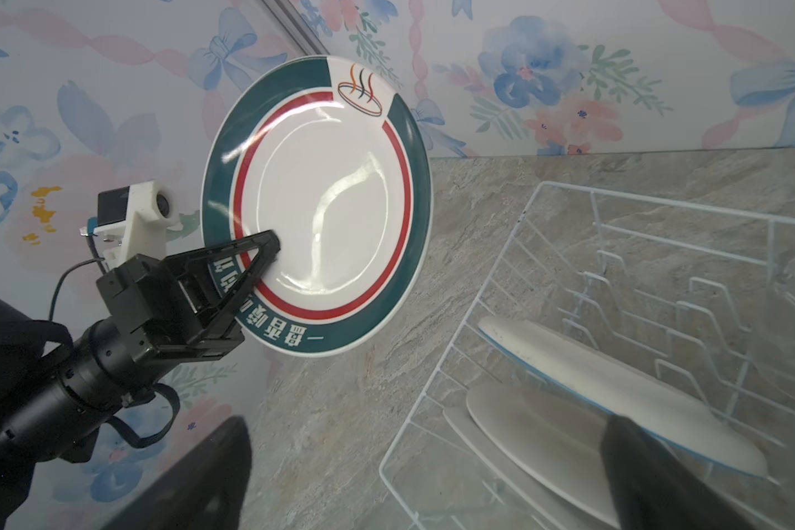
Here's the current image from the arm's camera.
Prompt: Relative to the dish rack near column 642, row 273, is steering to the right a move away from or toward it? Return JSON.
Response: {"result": "toward"}

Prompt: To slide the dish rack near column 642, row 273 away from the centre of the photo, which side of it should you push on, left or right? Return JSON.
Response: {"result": "left"}

